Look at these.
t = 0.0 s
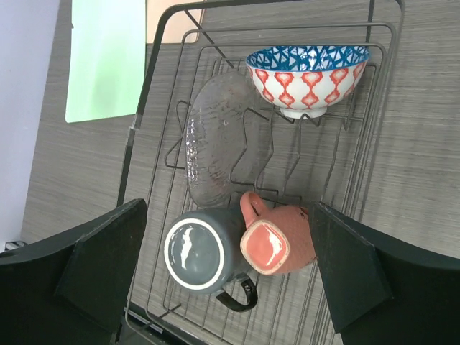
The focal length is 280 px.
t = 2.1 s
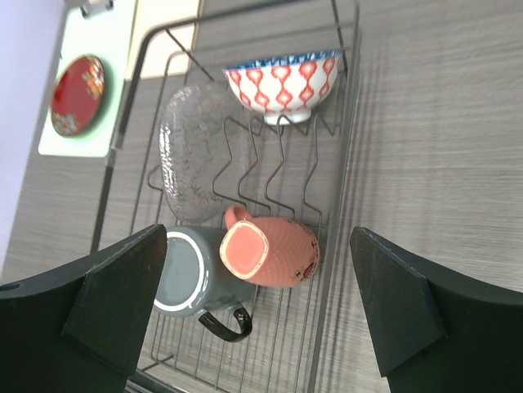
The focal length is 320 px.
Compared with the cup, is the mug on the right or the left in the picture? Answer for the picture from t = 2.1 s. Left.
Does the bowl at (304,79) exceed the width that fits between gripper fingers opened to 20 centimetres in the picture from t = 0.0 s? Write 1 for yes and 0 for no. 0
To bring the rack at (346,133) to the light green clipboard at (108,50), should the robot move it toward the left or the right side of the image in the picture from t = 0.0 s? Left.
